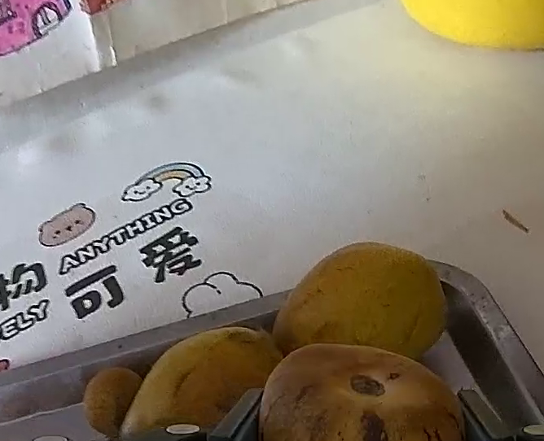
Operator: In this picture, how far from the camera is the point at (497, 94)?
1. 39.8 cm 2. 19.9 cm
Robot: 1
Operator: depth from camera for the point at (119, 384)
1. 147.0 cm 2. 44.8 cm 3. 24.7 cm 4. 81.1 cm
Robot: 3
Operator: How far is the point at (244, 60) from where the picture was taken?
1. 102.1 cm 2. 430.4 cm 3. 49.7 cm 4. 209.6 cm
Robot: 3
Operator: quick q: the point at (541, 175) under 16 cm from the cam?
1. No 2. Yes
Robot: 1
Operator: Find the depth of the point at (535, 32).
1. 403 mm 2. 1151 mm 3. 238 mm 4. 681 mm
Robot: 1
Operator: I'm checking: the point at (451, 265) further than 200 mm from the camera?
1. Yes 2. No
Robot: 1
